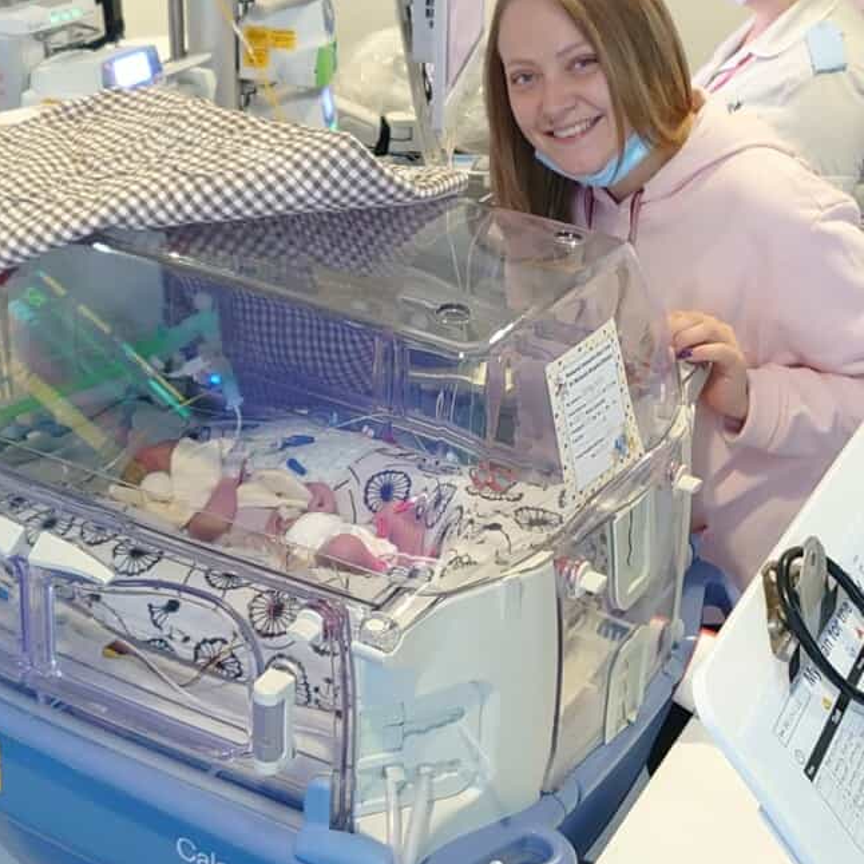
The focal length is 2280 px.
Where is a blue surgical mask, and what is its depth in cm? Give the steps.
Pixel: (610, 166)
Opposite edges: (543, 166), (648, 154)
Apparent size = √((648 − 543)² + (166 − 154)²) = 106 px
True size ≈ 11.2 cm
Depth = focal length × true size ÷ apparent size = 2280 × 11.2 ÷ 106 = 240.9 cm
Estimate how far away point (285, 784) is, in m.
2.038
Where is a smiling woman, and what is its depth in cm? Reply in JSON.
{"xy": [579, 78], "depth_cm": 242.2}
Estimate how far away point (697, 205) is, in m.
2.430
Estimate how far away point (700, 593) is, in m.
2.310
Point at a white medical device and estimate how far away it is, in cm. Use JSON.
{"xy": [440, 0], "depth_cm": 306.3}
